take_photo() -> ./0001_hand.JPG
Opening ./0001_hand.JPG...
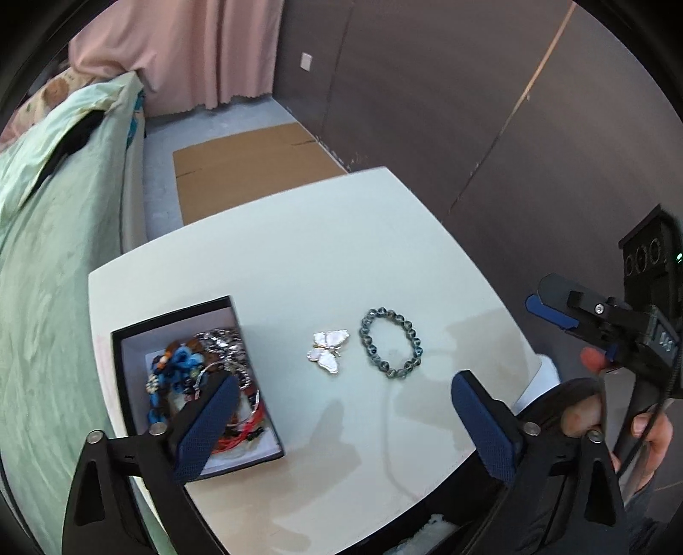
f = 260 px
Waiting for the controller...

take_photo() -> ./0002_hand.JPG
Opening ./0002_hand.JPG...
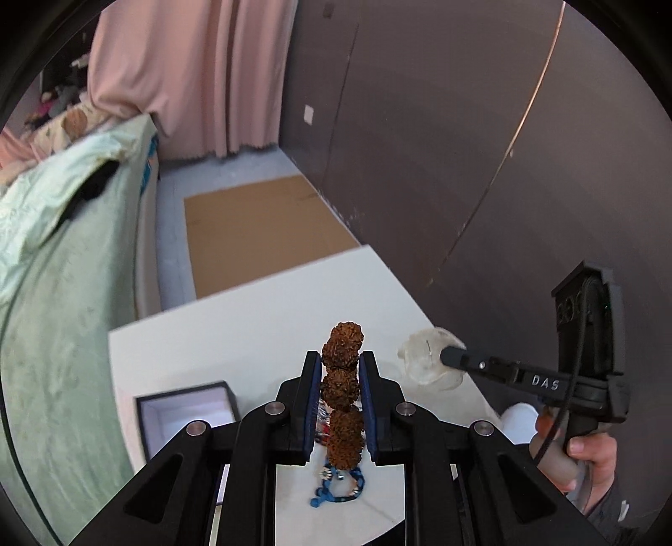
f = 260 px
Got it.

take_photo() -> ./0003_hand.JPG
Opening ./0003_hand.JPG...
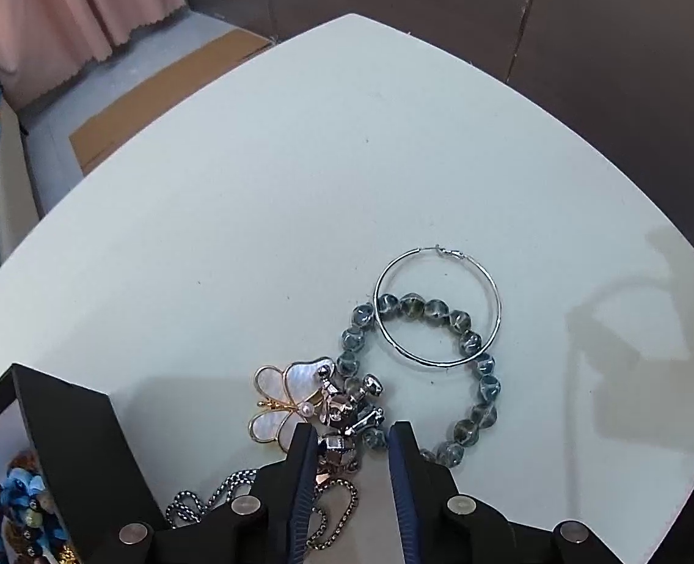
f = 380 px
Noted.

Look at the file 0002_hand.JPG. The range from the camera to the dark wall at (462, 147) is 53.9 centimeters.
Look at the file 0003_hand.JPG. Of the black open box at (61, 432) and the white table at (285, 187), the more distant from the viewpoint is the white table.
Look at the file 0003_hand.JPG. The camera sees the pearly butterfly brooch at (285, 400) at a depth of 13.5 centimeters.
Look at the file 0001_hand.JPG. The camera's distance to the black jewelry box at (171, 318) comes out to 16.2 centimeters.
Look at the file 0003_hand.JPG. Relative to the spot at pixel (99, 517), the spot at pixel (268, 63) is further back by 14.5 centimeters.
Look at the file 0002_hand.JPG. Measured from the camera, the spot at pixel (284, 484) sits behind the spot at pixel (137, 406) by 3.4 centimeters.
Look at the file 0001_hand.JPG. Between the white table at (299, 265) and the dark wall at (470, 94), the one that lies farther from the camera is the dark wall.
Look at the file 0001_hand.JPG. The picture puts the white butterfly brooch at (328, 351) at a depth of 22.9 centimeters.
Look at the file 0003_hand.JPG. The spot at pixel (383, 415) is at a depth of 13.1 centimeters.
